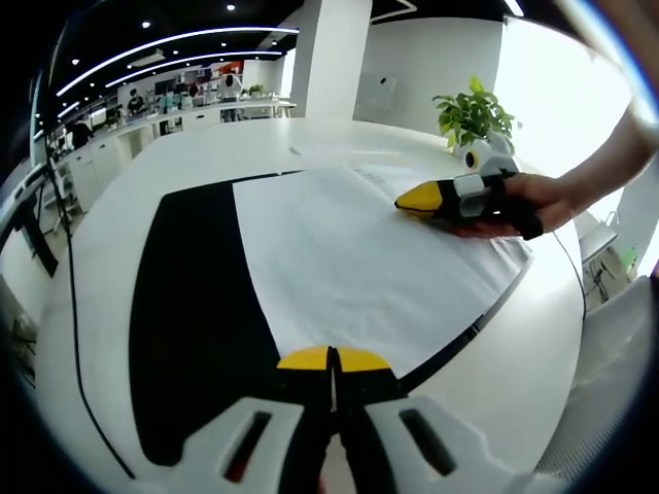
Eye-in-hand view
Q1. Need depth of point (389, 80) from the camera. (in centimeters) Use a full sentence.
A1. From the viewpoint of this photo, point (389, 80) is 242.8cm away.

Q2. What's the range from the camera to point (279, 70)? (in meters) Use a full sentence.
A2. In camera coordinates, point (279, 70) has a depth of 4.813m.

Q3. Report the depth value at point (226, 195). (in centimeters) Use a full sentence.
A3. The depth of point (226, 195) is 25.4cm.

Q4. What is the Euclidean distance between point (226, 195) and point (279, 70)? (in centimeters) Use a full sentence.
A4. From point (226, 195) to point (279, 70) it is 712.2cm.

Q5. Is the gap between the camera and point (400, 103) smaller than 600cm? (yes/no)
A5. Yes.

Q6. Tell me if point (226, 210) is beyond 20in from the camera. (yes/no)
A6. No.

